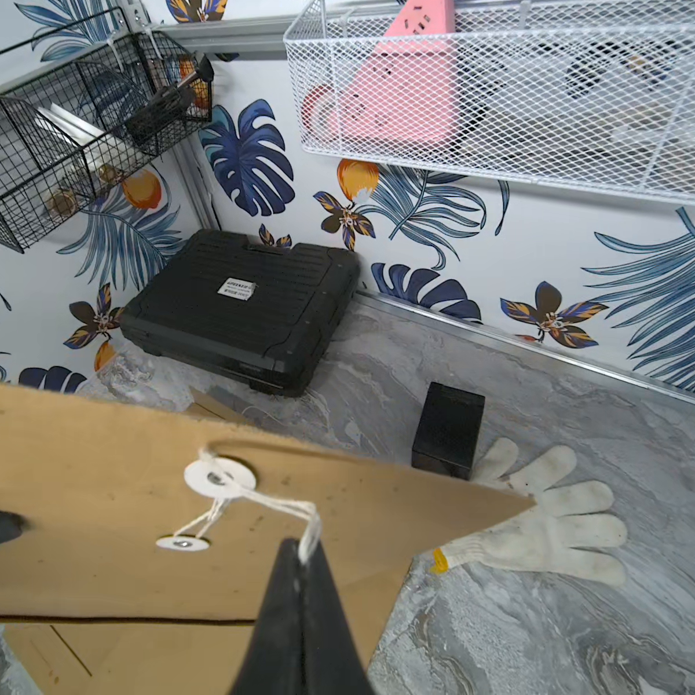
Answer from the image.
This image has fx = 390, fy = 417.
- the knitted white glove camera range: 42.7 cm.
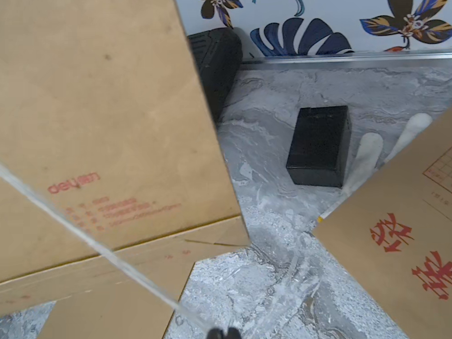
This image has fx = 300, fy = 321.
- the small black box at (x=321, y=133) camera range: 42.2 cm.
